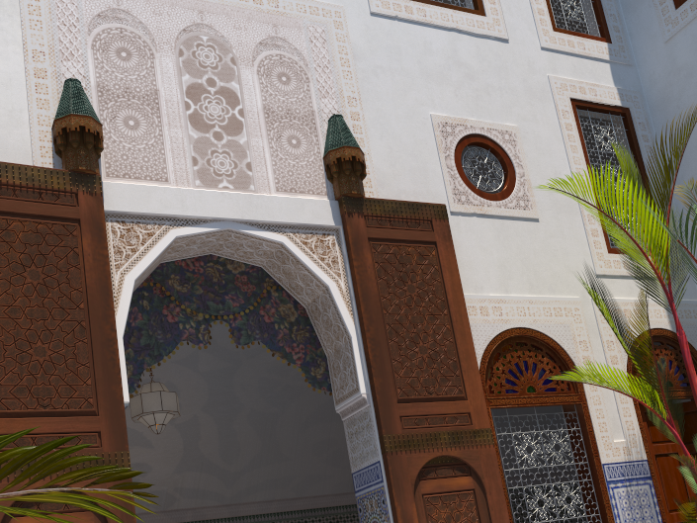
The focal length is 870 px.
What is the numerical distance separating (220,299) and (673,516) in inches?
100

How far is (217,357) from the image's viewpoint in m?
6.05

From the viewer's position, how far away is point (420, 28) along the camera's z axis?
15.9ft

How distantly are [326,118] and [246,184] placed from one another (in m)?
0.61

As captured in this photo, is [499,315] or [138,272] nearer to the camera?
[138,272]

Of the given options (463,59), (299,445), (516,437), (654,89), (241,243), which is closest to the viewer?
(241,243)

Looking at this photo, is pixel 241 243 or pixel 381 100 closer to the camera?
pixel 241 243

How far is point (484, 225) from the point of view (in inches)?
177

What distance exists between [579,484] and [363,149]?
1.99 m

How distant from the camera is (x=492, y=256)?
4424 millimetres

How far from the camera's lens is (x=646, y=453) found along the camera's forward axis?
4.36 metres

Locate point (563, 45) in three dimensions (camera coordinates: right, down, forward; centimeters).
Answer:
(126, -125, 533)

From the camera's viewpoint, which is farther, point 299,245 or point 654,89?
point 654,89

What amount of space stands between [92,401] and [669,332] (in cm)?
319

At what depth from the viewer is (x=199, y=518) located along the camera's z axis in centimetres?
550

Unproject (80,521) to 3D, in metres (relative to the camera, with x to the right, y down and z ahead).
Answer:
(-0.94, 0.91, 2.94)

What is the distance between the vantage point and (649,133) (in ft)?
17.7

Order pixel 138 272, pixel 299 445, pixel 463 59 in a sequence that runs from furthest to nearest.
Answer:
pixel 299 445 > pixel 463 59 > pixel 138 272

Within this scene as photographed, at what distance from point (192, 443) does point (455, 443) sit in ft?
8.15

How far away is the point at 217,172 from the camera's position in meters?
3.89

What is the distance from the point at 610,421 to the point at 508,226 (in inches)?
44.5

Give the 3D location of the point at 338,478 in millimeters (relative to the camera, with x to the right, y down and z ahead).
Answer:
(-72, 1546, 6068)

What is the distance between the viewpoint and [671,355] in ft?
15.6
